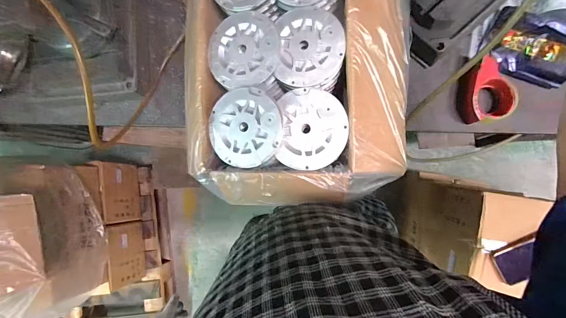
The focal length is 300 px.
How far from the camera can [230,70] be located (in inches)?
21.20

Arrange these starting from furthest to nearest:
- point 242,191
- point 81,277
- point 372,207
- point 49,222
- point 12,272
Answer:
point 81,277 > point 49,222 > point 12,272 > point 372,207 > point 242,191

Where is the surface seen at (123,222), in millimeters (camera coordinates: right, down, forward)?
(-651, 261, 1233)

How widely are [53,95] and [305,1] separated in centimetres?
70.9

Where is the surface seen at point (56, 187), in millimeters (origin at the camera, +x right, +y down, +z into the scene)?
(-678, 87, 912)

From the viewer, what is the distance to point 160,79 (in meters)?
0.775

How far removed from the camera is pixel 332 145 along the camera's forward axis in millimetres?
498

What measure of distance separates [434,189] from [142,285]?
124.4cm

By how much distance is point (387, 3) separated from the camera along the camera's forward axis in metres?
0.510

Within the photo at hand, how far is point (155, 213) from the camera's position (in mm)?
1396

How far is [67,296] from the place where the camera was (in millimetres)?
946

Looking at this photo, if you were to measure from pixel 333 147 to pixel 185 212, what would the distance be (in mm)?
1208

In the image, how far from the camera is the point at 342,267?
0.912 ft

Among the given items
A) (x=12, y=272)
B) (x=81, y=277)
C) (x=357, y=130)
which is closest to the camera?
(x=357, y=130)

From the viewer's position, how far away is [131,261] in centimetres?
125.1

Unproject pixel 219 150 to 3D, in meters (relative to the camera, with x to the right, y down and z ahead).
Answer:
(-0.113, -0.015, 0.538)

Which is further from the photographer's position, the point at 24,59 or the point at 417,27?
the point at 24,59

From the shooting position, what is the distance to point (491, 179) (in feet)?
3.966

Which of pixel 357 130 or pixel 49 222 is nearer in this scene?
pixel 357 130

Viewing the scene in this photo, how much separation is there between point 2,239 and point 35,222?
68 millimetres

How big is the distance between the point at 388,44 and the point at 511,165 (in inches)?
38.35

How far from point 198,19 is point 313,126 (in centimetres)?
28.7

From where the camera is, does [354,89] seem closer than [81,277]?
Yes
